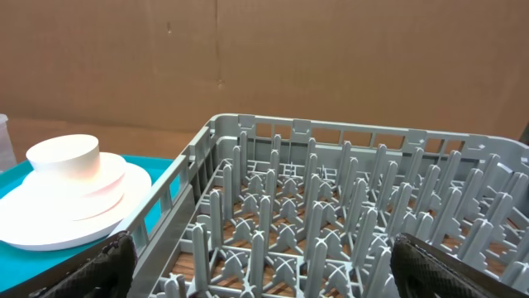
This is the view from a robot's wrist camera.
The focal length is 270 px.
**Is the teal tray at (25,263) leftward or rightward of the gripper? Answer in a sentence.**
With the gripper as reference, the teal tray at (25,263) sits to the left.

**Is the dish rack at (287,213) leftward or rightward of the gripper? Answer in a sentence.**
With the gripper as reference, the dish rack at (287,213) sits to the right.

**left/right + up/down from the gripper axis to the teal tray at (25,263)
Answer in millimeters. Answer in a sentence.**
To center the teal tray at (25,263) on the tool axis, the gripper moves 260 millimeters to the left and 165 millimeters down.

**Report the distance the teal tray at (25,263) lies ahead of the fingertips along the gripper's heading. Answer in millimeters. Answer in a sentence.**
The approach depth from the fingertips to the teal tray at (25,263) is about 139 millimeters.

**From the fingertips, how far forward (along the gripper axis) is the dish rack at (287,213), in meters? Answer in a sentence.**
The approach-axis offset between the TCP and the dish rack at (287,213) is 0.223 meters.

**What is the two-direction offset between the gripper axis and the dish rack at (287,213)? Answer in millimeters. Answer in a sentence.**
The alignment correction needed for the dish rack at (287,213) in the end effector's frame is 33 millimeters to the right and 162 millimeters down.

